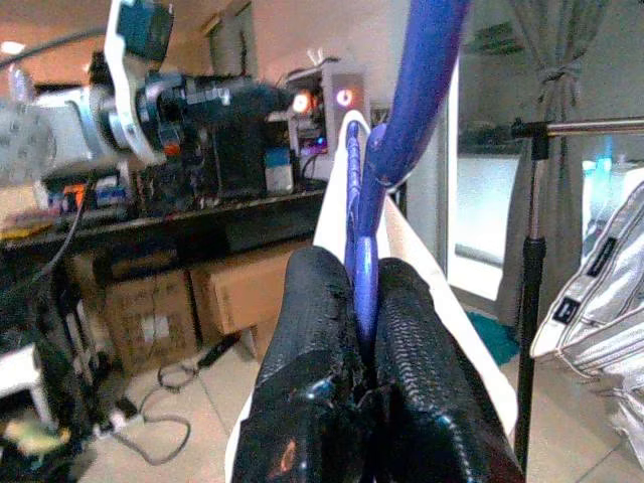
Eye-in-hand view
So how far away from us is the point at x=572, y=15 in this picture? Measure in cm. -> Estimated at 121.8cm.
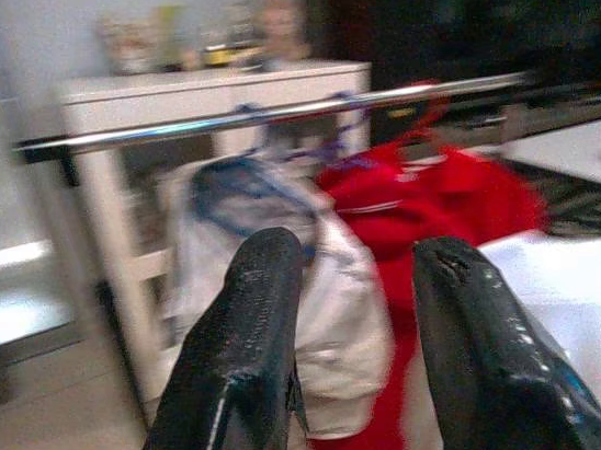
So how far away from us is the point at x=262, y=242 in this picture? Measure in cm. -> Estimated at 9.3cm.
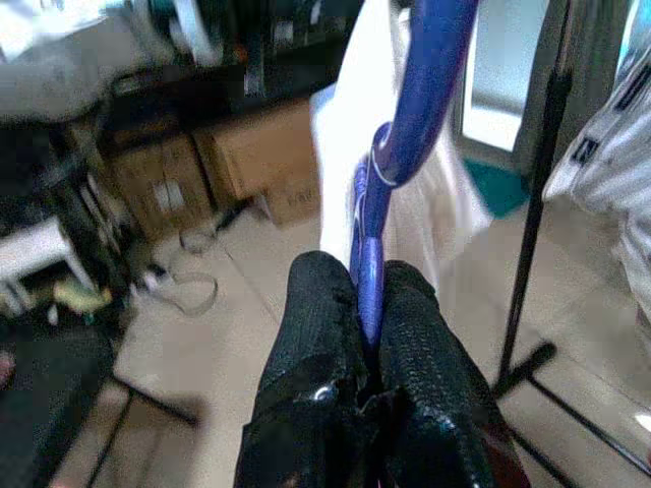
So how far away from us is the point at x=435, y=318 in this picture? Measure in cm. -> Estimated at 7.0cm.
